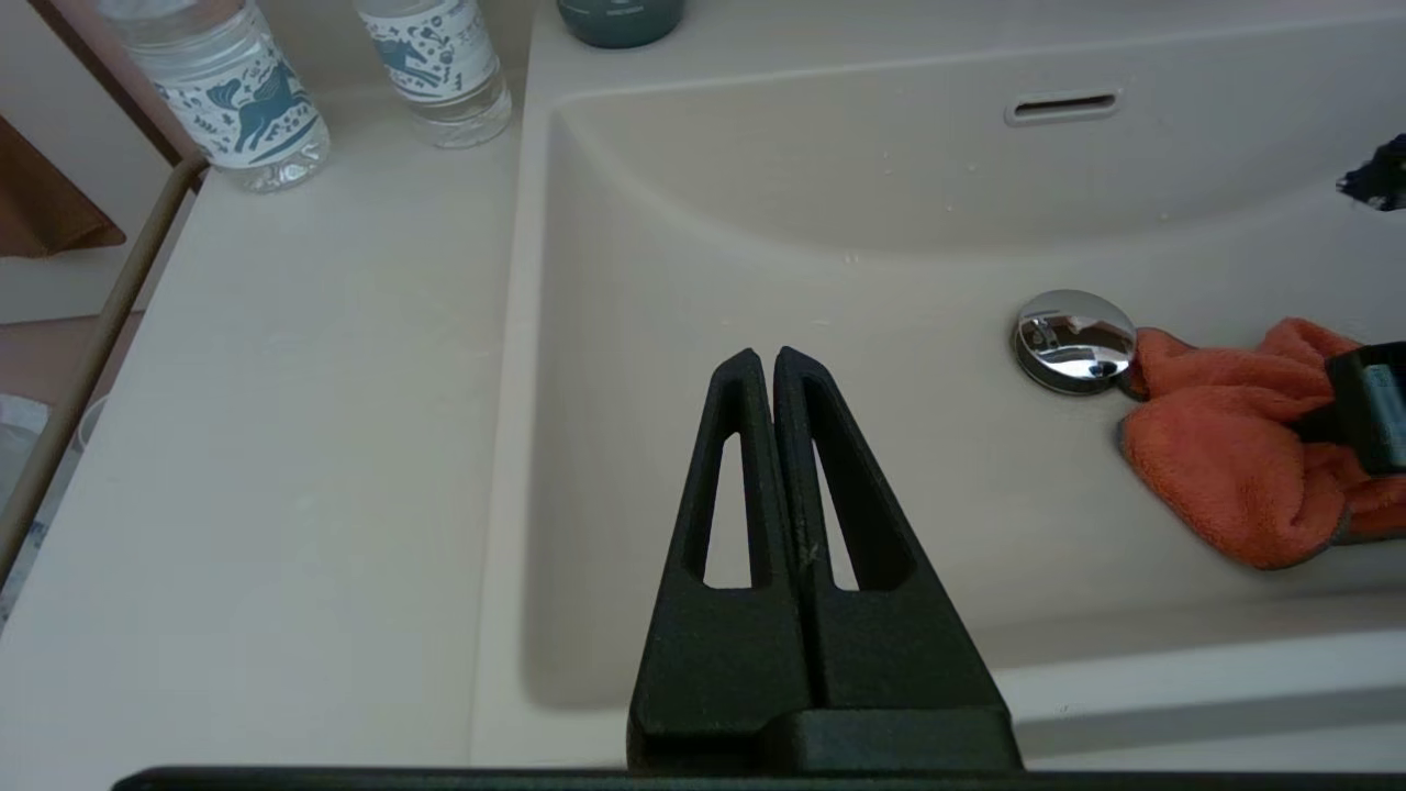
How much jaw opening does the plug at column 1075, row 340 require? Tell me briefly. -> About 2.7 inches, judging by the image.
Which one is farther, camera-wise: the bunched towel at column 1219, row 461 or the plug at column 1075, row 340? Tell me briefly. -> The plug, by depth.
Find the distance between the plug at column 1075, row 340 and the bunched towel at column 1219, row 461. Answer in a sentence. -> It's about 3.9 inches.
